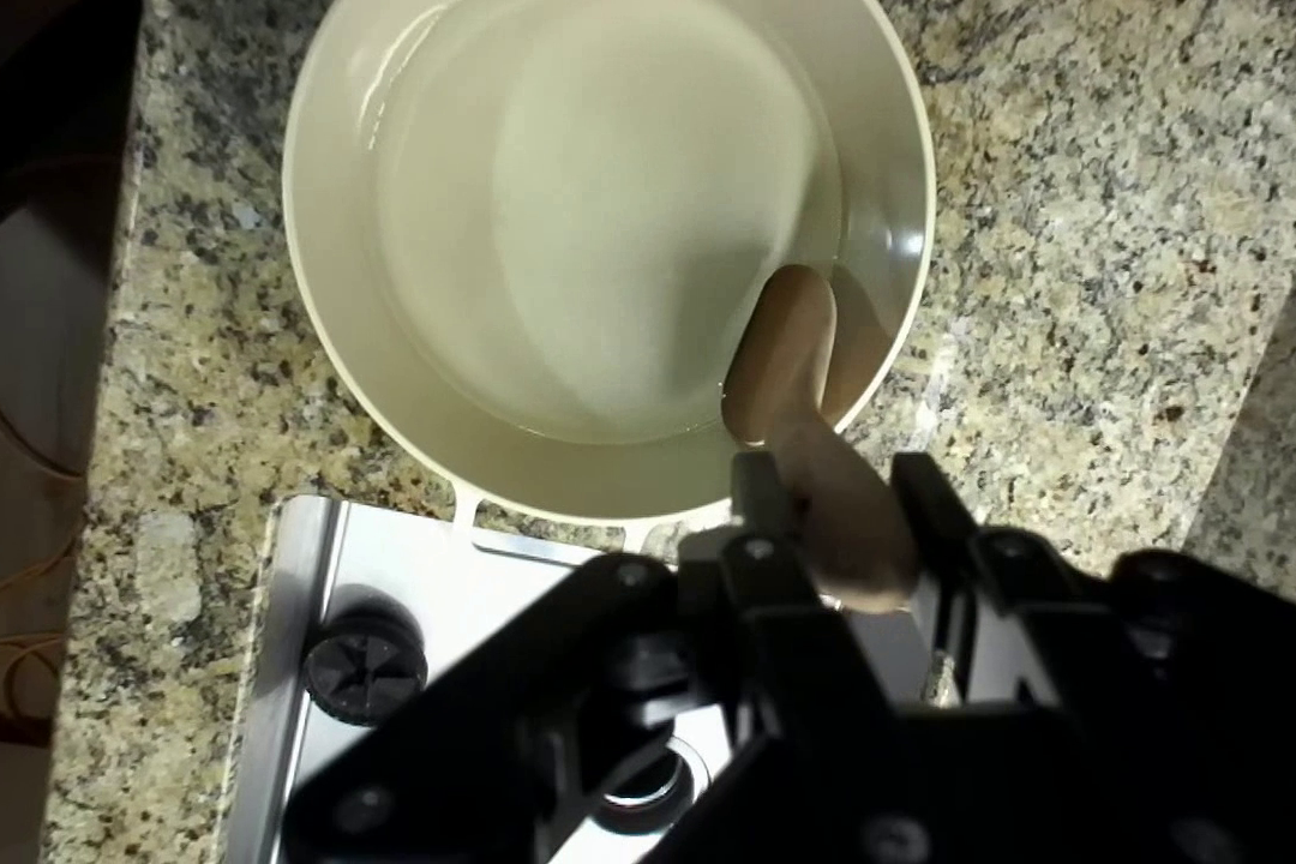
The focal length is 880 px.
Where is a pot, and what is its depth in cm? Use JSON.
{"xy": [307, 270], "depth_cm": 32.4}
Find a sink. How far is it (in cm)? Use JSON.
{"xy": [450, 587], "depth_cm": 63.7}
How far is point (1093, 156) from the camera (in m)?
0.465
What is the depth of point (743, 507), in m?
0.150
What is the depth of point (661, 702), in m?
0.121
